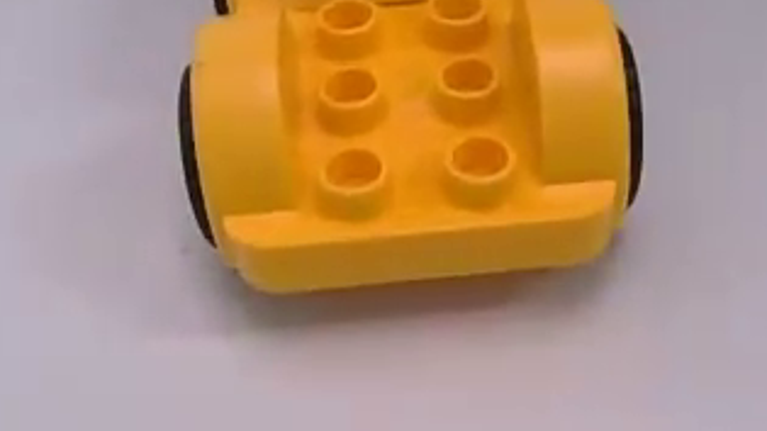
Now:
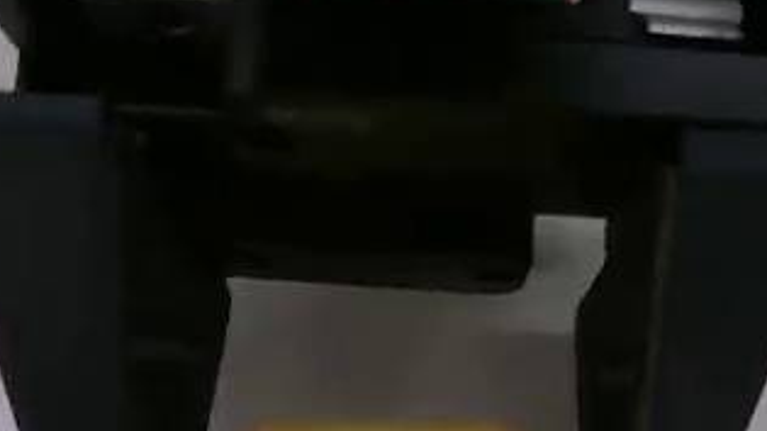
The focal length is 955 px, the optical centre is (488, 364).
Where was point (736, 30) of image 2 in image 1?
out of view
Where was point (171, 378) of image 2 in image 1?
moved
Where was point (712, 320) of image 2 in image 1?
out of view
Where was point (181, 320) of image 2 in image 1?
moved
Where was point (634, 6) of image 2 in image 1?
out of view
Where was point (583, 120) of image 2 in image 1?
out of view
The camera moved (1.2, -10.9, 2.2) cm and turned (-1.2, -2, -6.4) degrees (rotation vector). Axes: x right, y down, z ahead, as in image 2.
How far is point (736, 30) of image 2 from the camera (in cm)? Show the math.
Match in image 1: out of view, so can't triangulate
Estimated depth ~ 11.7 cm
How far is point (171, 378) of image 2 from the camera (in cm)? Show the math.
Match in image 1: it moved, so can't triangulate
Estimated depth ~ 12.2 cm
